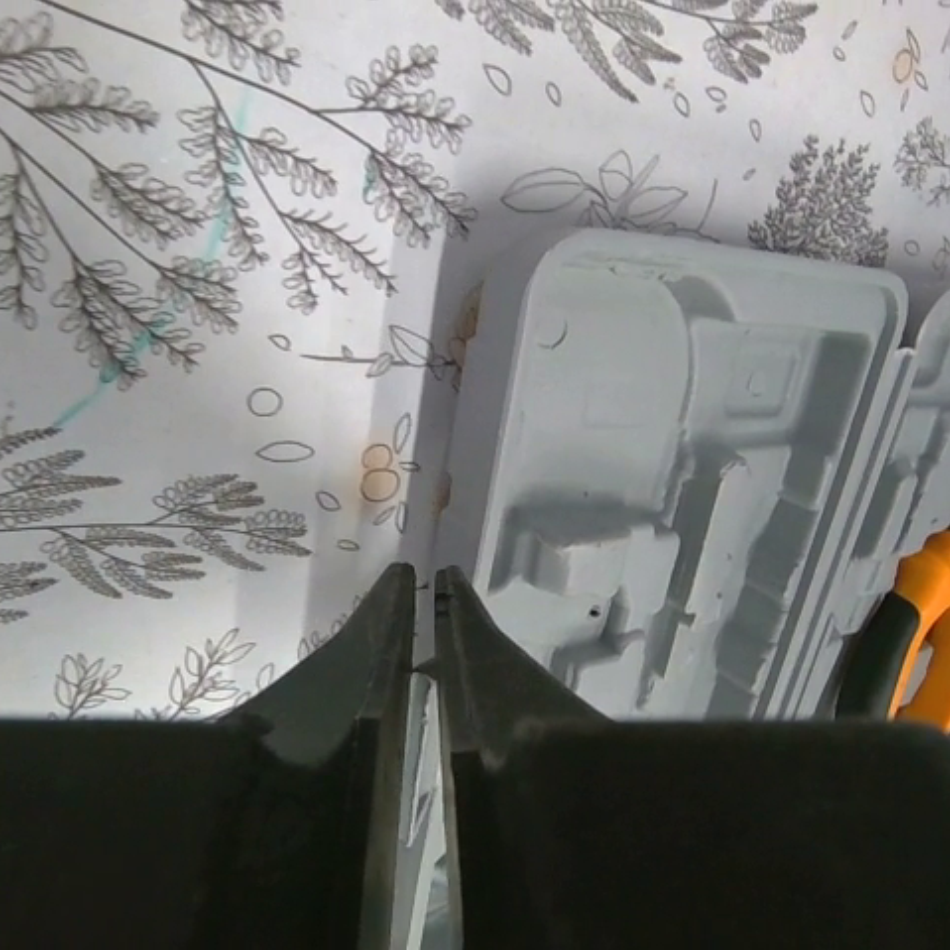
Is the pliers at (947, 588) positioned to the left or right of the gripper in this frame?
Hmm, right.
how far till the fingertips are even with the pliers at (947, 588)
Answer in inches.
2.4in from the fingertips.
